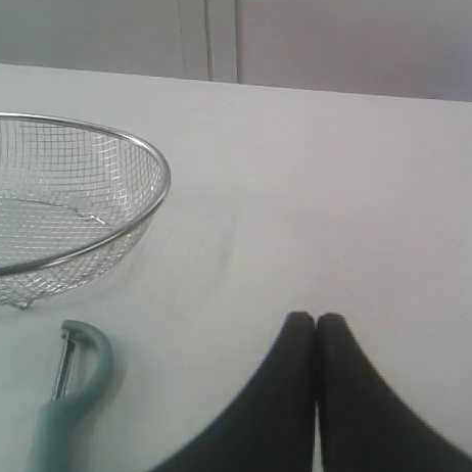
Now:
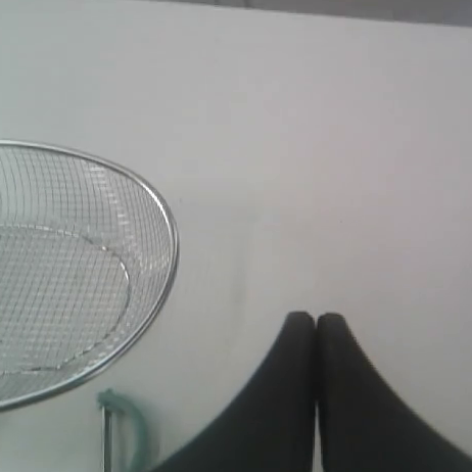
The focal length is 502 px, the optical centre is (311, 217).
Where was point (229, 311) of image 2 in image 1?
[213, 268]
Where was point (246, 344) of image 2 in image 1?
[229, 293]
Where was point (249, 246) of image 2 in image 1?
[237, 223]
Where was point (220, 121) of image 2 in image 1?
[216, 145]
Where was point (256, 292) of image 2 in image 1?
[242, 256]
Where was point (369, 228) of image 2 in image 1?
[355, 217]
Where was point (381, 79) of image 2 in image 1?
[363, 129]
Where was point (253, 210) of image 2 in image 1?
[243, 200]
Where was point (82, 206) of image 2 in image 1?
[77, 181]
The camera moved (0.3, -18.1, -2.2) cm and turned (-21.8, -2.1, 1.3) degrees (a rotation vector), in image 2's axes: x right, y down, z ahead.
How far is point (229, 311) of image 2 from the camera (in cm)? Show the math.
In image 1: (213, 268)
Lens distortion: small
Corrected for the turn = (213, 268) rotated by (21.8, 2.1, -1.3) degrees = (228, 75)
Parallax in y = 75 - 311 = -236 px
Pixels from centre = 75 - 217 = -142 px
Depth = (focal length × move down - pixels from centre × move ahead) / parallax = (502 × (-18.1) - (-142) × (-2.2)) / (-236) = (-9086.2 - 312.4) / (-236) = -9398.6 / (-236) = 39.8 cm
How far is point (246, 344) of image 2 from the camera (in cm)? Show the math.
In image 1: (229, 293)
Lens distortion: small
Corrected for the turn = (229, 293) rotated by (21.8, 2.1, -1.3) degrees = (246, 101)
Parallax in y = 101 - 344 = -243 px
Pixels from centre = 101 - 217 = -116 px
Depth = (focal length × move down - pixels from centre × move ahead) / parallax = (502 × (-18.1) - (-116) × (-2.2)) / (-243) = (-9086.2 - 255.2) / (-243) = -9341.4 / (-243) = 38.4 cm
